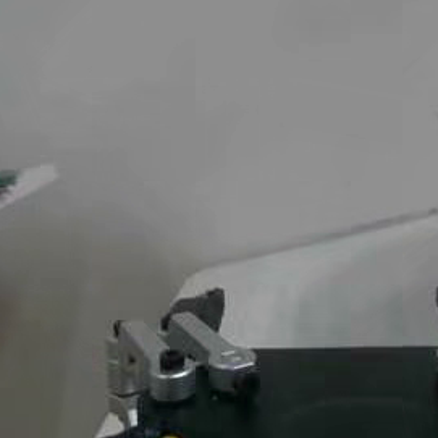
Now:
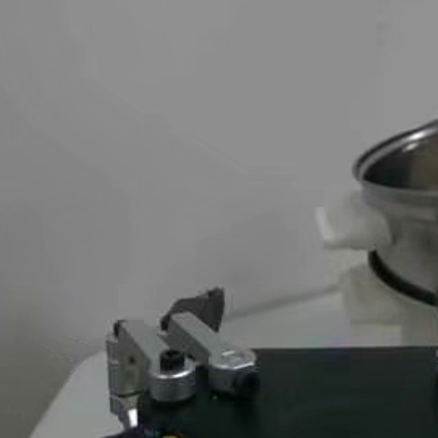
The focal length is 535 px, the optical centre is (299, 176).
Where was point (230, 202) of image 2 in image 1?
[333, 124]
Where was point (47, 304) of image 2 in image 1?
[162, 221]
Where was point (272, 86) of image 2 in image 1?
[377, 6]
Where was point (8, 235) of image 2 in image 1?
[128, 155]
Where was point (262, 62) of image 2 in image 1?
out of view
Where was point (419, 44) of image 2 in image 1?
out of view
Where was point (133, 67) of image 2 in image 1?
out of view
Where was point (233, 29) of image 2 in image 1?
out of view
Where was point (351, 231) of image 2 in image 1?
out of view
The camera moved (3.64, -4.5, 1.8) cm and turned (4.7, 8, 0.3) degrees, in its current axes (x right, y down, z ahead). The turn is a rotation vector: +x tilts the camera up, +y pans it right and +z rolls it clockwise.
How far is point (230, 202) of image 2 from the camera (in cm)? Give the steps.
Match in image 1: (333, 124)
Lens distortion: small
Corrected for the turn = (333, 124) rotated by (-4.7, -8, -0.3) degrees = (258, 168)
Parallax in y = 168 - 202 = -34 px
Pixels from centre = 168 - 176 = -8 px
Depth = (focal length × move down - pixels from centre × move ahead) / parallax = (535 × (-4.5) - (-8) × 1.8) / (-34) = (-2407.5 - (-14.4)) / (-34) = -2393.1 / (-34) = 70.4 cm
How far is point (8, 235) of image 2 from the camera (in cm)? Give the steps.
Match in image 1: (128, 155)
Lens distortion: small
Corrected for the turn = (128, 155) rotated by (-4.7, -8, -0.3) degrees = (41, 200)
Parallax in y = 200 - 235 = -35 px
Pixels from centre = 200 - 176 = 24 px
Depth = (focal length × move down - pixels from centre × move ahead) / parallax = (535 × (-4.5) - 24 × 1.8) / (-35) = (-2407.5 - 43.2) / (-35) = -2450.7 / (-35) = 70.0 cm
